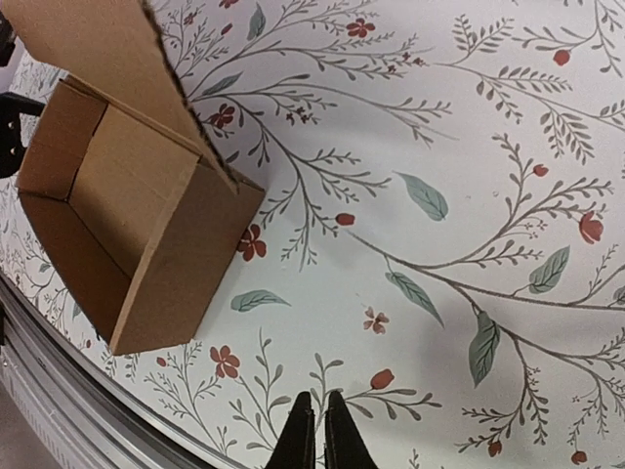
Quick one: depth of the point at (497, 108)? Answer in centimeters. 12.2 cm.
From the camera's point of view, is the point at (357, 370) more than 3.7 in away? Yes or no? Yes.
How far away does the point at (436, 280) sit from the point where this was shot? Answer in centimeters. 12.6 cm.
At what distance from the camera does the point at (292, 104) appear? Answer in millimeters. 158 mm.
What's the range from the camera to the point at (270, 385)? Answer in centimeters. 14.7 cm.
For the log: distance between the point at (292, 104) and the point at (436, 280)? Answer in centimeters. 10.7 cm.
